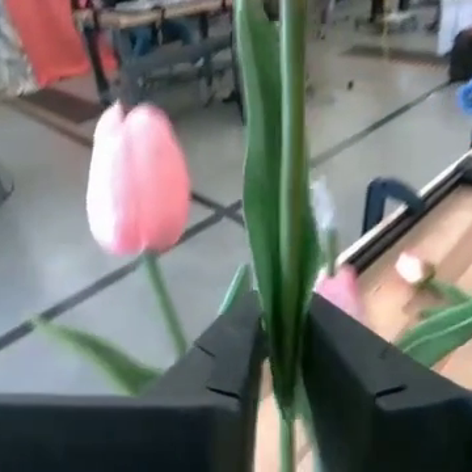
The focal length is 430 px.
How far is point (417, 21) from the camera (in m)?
5.221
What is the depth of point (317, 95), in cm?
402.0
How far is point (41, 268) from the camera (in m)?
2.197
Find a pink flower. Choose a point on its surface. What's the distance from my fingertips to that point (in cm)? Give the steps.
Where the fingertips would meet: at (284, 314), depth ≈ 11.0 cm
Pink flower: at (139, 181), depth ≈ 12.3 cm
Ahead = object depth − fingertip depth = 12.3 − 11.0 = 1.3 cm
Right of the fingertips ≈ -4.1 cm
Down from the fingertips ≈ -3.6 cm
Straight-line distance = √(ahead² + right² + down²) = √(1.3² + (-4.1)² + (-3.6)²) = 5.6 cm
